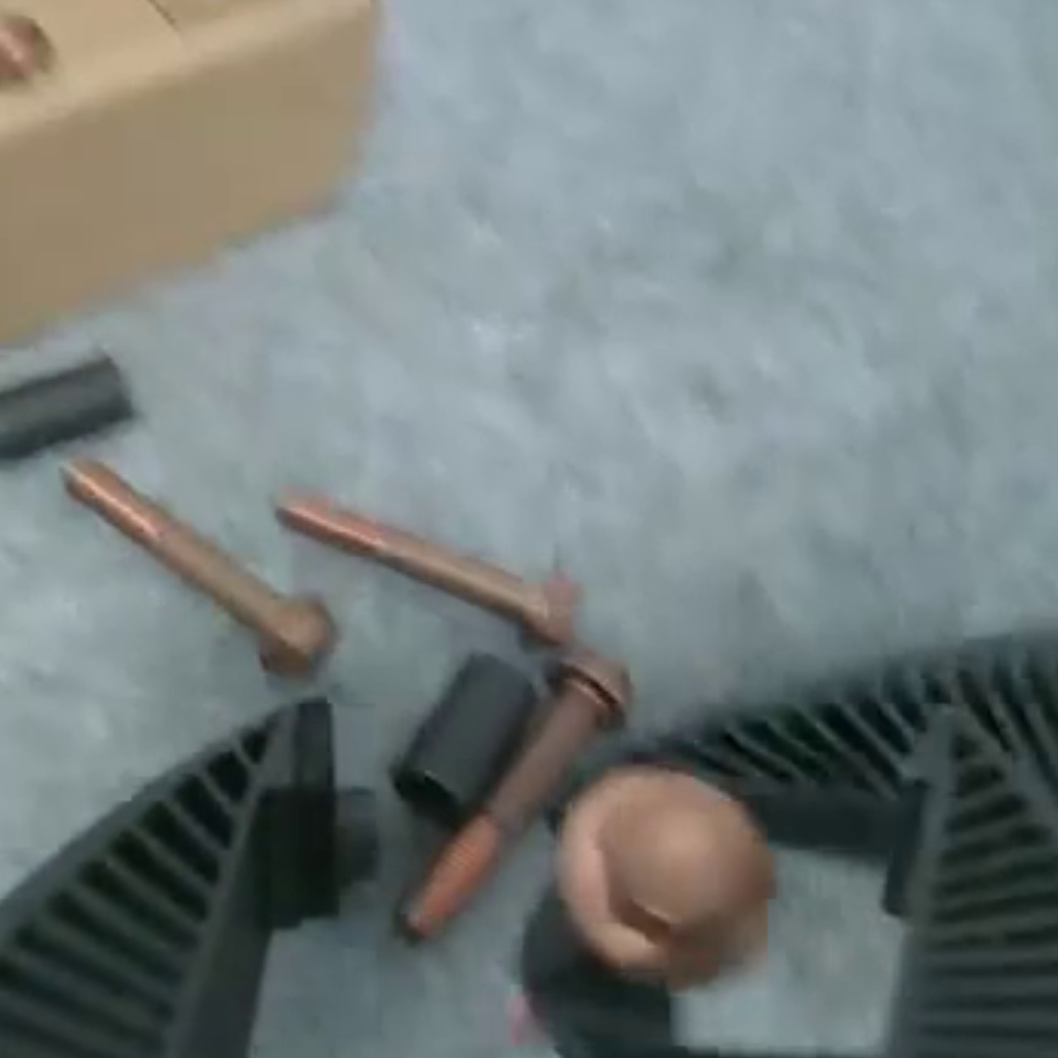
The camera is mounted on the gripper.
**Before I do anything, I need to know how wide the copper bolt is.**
2.1 cm

